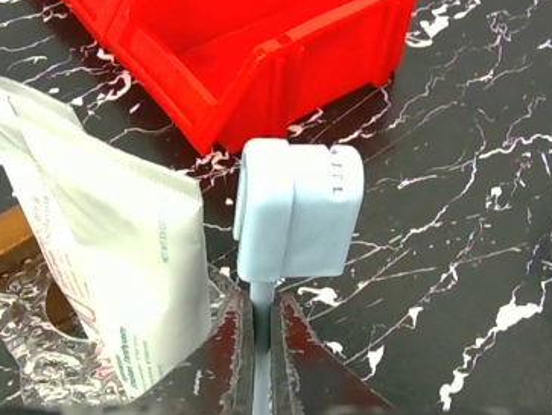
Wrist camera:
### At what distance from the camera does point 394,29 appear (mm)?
385 millimetres.

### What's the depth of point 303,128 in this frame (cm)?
39.3 centimetres.

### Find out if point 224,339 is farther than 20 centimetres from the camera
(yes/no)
No.

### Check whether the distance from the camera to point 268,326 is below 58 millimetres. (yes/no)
No.

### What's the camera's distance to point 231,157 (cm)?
37.6 centimetres.

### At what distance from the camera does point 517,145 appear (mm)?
391 millimetres.

